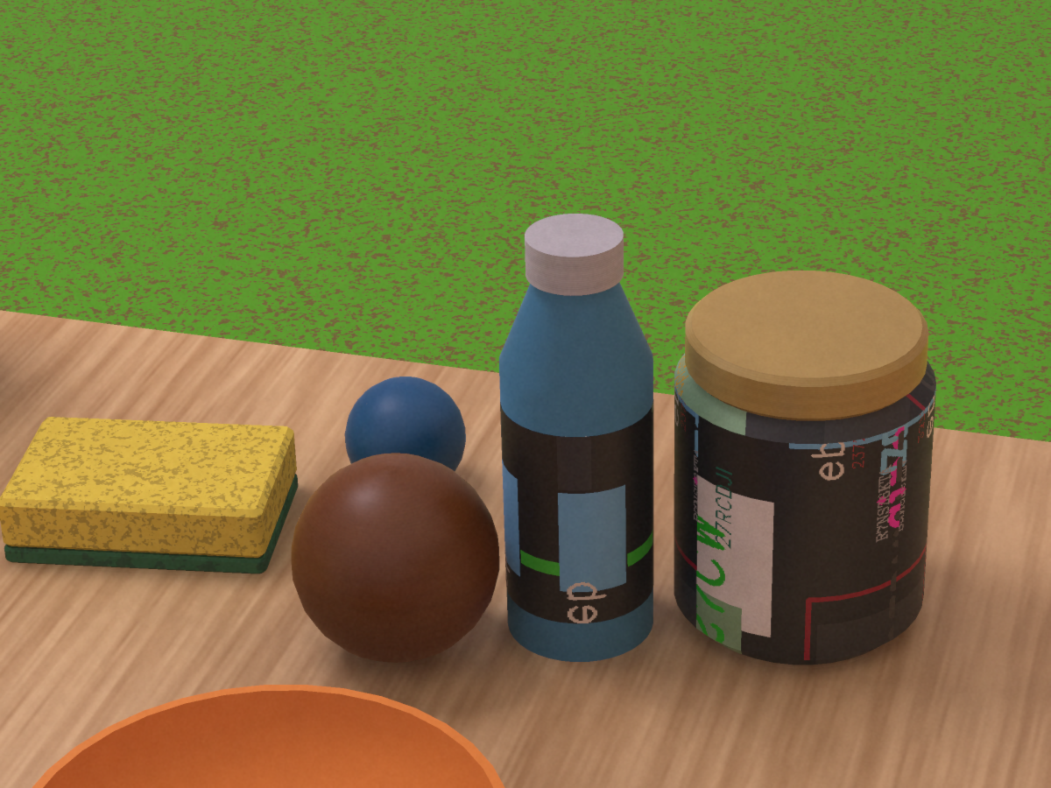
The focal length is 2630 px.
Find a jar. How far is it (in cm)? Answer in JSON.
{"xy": [802, 466], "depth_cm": 79.8}
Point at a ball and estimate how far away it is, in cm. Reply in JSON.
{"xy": [406, 422], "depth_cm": 91.0}
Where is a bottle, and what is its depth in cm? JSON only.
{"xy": [577, 449], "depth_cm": 80.6}
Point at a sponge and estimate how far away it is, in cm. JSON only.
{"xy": [150, 495], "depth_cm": 89.3}
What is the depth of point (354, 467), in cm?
83.0
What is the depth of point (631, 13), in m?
3.253
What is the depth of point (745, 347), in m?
0.806
